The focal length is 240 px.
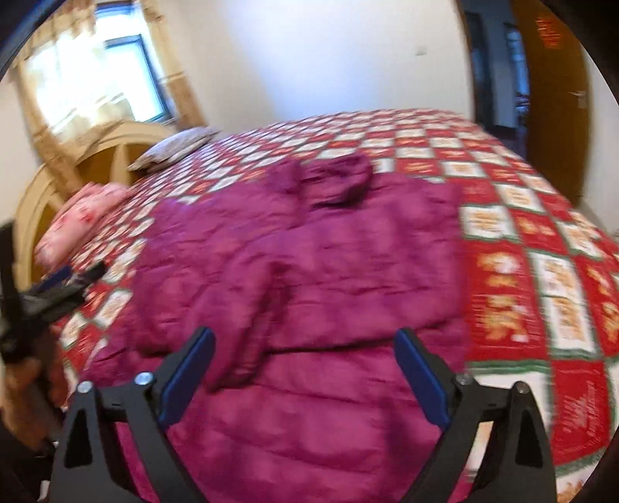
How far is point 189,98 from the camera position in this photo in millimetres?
1496

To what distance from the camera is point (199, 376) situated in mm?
90

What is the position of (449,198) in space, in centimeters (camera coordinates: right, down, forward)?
(17.1, -7.6, 23.0)

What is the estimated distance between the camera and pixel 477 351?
144mm

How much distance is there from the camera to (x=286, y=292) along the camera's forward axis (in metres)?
0.219

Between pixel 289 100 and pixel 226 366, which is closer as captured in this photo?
pixel 226 366

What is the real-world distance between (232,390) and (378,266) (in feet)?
0.543

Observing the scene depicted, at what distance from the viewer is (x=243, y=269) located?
0.788 ft

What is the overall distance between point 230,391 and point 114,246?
2.037ft

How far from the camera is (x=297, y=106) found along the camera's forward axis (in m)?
1.855

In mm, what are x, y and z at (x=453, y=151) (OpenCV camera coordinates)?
(362, -269, 437)

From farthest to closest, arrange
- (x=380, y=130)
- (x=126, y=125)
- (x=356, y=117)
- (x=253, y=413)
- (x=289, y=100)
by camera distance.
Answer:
(x=289, y=100), (x=126, y=125), (x=356, y=117), (x=380, y=130), (x=253, y=413)

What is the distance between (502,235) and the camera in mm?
220

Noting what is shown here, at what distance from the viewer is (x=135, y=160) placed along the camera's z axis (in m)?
1.246

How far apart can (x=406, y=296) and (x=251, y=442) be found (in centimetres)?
16.2

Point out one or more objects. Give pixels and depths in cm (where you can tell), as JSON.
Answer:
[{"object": "sleeve", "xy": [247, 309], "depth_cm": 19.6}, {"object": "purple puffy coat", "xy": [309, 263], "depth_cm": 23.5}, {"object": "hood", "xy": [336, 178]}]

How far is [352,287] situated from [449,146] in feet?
1.735

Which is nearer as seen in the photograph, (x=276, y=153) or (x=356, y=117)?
(x=276, y=153)
